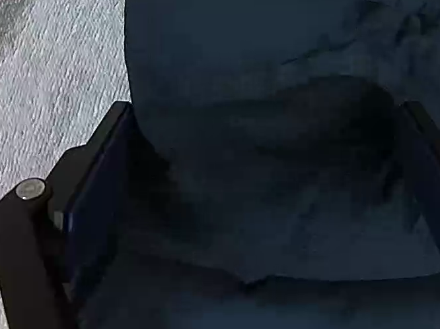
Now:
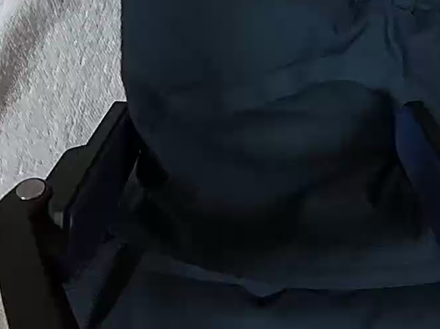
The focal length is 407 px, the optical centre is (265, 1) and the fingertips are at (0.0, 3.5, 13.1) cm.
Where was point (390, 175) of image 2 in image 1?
[385, 171]
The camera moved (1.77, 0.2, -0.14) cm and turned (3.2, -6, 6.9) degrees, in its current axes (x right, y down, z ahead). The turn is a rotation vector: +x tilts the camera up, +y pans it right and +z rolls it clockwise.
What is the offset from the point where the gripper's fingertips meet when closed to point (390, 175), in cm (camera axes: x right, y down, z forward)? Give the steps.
In image 1: (385, 171)
Lens distortion: large, but it has little effect on this depth
With the camera's turn undone = (385, 171) rotated by (-3.2, 6, -6.9) degrees = (459, 186)
Shift in x = 459 - 390 = 69 px
Pixels from centre = 459 - 265 = 194 px
Depth = (focal length · move right - pixels from centre · move ahead) / shift = (407 · 1.77 - 194 · (-0.14)) / 69 = (720.39 - (-27.16)) / 69 = 747.55 / 69 = 10.8 cm
Right of the camera ≈ 3.7 cm
Down from the camera ≈ 5.1 cm
Offset = (right, down, depth) - fingertips = (3.7, 5.1, 10.8) - (0.0, 3.5, 13.1) = (3.7, 1.6, -2.3) cm
If I closed now, would that point be between the fingertips? maybe
